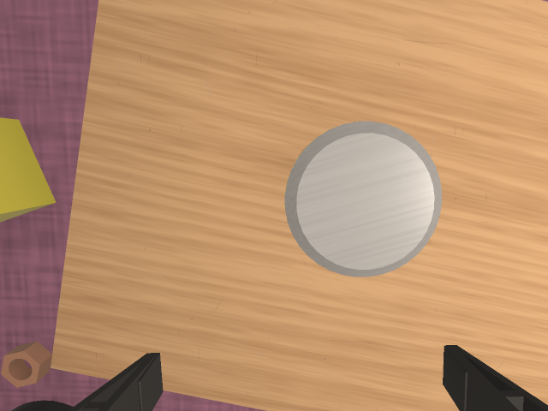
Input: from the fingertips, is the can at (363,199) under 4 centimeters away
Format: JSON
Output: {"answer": false}
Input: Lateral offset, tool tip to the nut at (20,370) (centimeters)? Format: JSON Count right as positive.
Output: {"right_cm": -20.6}
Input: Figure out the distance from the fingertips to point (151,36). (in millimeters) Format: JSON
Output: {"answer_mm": 225}
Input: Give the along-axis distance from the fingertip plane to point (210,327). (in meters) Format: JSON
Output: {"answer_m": 0.140}
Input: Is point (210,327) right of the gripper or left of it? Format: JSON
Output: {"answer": "left"}
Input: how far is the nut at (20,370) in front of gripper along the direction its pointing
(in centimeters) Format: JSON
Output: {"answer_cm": 13.7}
